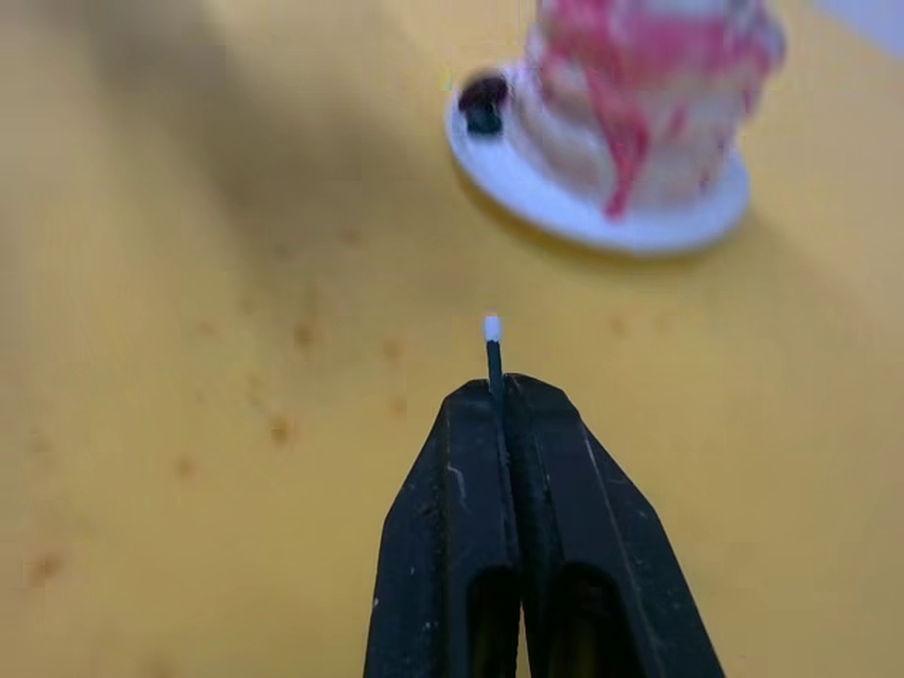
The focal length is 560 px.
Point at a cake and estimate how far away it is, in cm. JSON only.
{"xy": [636, 92], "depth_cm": 16.2}
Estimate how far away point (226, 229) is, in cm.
17.0
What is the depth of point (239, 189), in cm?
18.1
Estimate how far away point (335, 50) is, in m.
0.242
